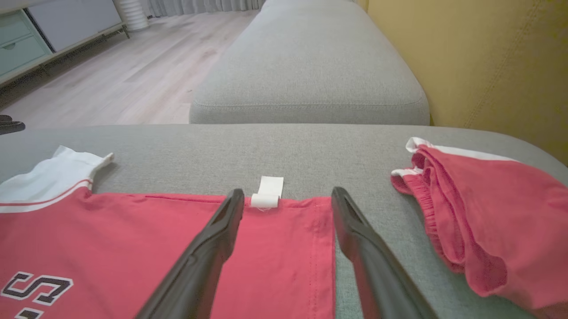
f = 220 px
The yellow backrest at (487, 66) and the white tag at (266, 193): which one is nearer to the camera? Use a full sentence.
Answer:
Of the yellow backrest at (487, 66) and the white tag at (266, 193), the shallower in depth is the white tag.
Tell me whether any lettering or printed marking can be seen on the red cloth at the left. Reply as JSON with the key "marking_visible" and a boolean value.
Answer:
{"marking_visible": true}
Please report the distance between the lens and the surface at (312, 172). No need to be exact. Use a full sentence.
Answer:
From where the picture was taken, the surface at (312, 172) is about 26 centimeters away.
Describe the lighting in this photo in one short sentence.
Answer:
The scene is lit by soft, even indoor light.
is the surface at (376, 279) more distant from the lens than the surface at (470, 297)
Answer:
no
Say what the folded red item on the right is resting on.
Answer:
the grey sofa seat
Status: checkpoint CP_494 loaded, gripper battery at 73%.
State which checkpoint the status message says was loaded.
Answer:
CP_494
